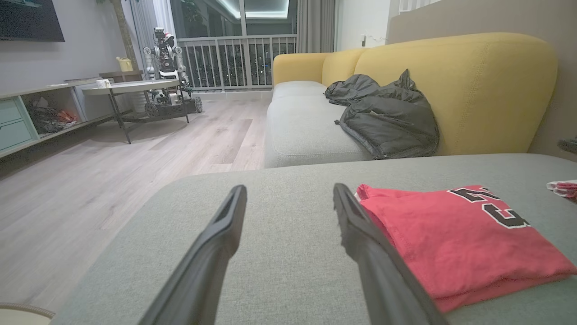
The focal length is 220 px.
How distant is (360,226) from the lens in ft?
0.258

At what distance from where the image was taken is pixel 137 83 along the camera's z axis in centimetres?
211.8

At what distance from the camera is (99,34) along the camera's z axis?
9.052 feet

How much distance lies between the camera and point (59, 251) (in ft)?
2.746

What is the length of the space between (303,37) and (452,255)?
407.3cm

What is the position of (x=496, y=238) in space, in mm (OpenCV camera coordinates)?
(245, 96, 247)

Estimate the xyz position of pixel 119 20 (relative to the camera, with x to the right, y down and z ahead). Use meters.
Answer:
(-2.333, -1.896, 2.927)

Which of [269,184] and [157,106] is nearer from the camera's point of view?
[269,184]

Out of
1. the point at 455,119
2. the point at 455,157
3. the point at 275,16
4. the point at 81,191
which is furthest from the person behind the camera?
the point at 275,16

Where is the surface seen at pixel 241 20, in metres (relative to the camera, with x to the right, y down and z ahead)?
(-0.810, -2.391, 3.805)

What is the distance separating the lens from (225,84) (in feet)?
13.651

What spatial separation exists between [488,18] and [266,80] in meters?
3.598

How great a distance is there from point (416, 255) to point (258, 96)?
3.868m

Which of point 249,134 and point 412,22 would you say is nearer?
point 412,22

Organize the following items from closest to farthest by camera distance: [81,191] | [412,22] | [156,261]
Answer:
[156,261]
[81,191]
[412,22]

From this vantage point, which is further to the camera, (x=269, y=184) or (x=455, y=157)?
(x=455, y=157)

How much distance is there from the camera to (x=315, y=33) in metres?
3.675

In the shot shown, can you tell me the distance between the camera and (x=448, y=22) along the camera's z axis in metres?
1.116

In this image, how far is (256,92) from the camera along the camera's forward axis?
12.743ft

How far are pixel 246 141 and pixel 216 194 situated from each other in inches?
58.24

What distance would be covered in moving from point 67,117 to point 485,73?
307.8cm

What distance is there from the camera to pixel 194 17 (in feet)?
12.465

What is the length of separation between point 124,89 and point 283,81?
1.798m
